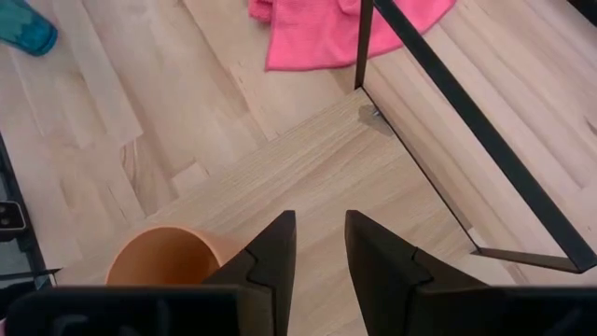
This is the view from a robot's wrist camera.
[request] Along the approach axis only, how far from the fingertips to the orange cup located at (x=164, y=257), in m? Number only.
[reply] 0.104
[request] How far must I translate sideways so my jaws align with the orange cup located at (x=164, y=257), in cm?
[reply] left: 11.6
